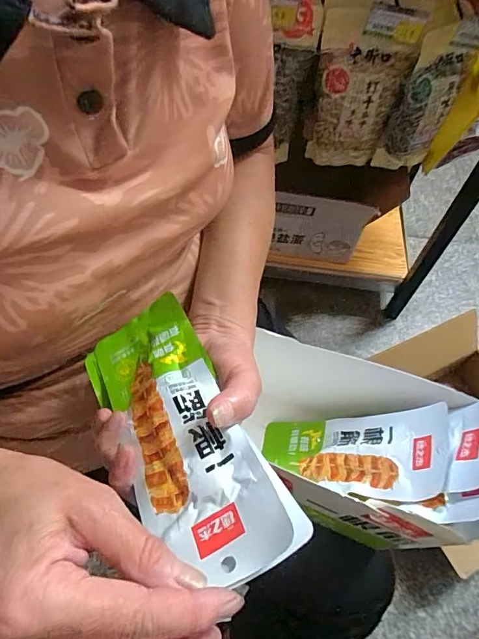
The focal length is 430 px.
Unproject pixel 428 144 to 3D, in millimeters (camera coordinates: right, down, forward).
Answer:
(380, -352, 854)

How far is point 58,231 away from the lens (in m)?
0.224

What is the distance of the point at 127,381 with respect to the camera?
0.291 m

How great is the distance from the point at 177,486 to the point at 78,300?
0.127 m

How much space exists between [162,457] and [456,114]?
861mm

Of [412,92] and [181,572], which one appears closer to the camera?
[181,572]

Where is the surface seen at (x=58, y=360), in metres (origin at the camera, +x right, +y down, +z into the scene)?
(-0.130, 0.029, 0.305)

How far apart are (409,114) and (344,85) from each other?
136 mm

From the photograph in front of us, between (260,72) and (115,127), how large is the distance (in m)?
0.173

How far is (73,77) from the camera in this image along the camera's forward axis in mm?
198

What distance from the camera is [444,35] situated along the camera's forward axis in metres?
0.672

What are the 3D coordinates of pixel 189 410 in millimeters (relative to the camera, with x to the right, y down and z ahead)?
(-30, 55, 254)

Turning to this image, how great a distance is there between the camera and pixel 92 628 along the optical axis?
16.1 cm

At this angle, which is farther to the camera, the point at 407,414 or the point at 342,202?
the point at 342,202

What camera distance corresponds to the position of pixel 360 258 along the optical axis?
1132mm

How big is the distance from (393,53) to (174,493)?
2.511 feet

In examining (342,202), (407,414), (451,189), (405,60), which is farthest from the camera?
(451,189)

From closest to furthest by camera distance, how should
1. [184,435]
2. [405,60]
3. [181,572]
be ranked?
[181,572]
[184,435]
[405,60]

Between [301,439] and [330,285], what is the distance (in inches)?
32.89

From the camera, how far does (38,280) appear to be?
23.9cm

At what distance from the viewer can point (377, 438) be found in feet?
1.200

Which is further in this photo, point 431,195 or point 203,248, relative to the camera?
point 431,195

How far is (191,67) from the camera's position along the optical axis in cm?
25.5
